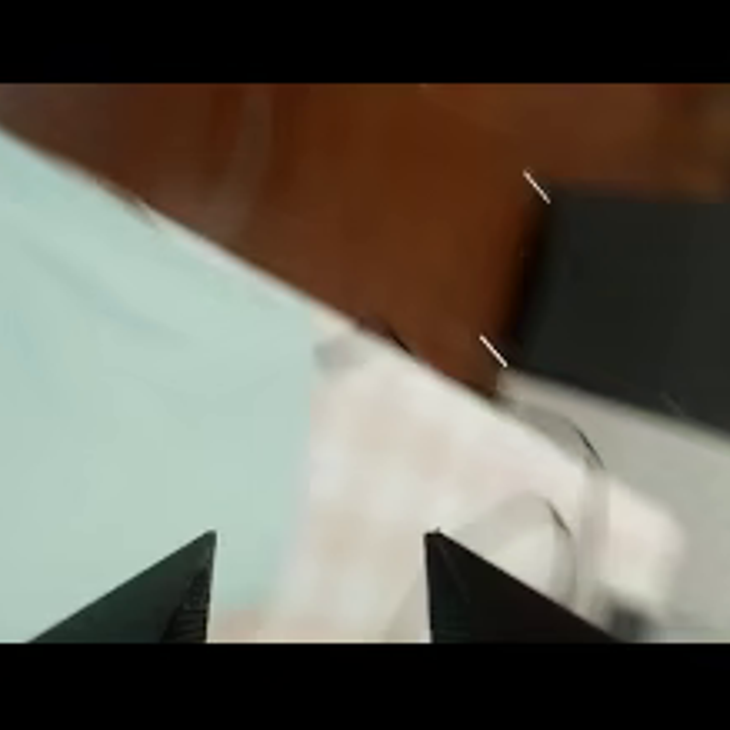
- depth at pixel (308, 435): 18.4 in
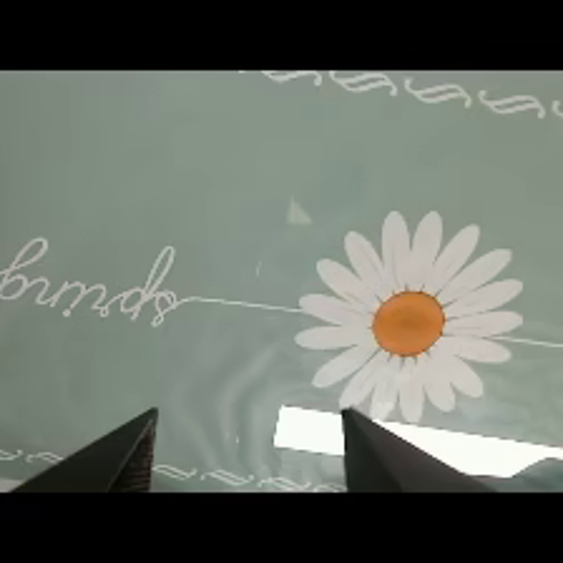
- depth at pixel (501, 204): 11.4 in
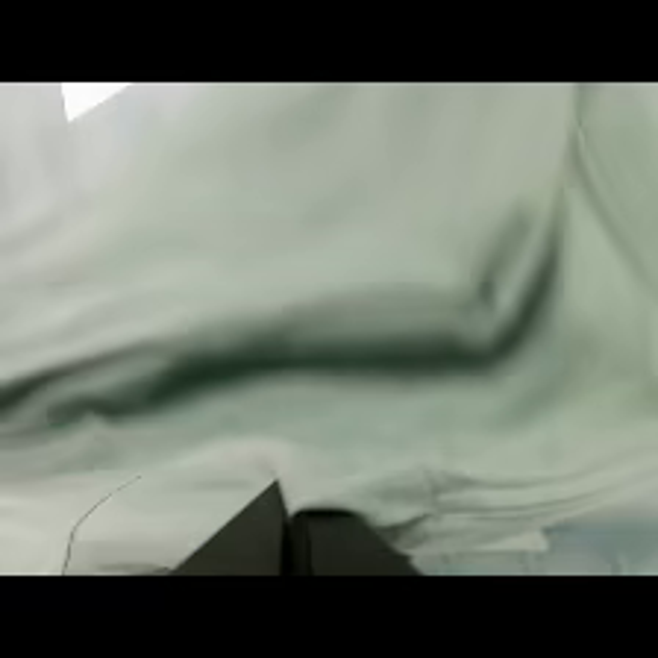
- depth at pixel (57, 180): 17.3 in
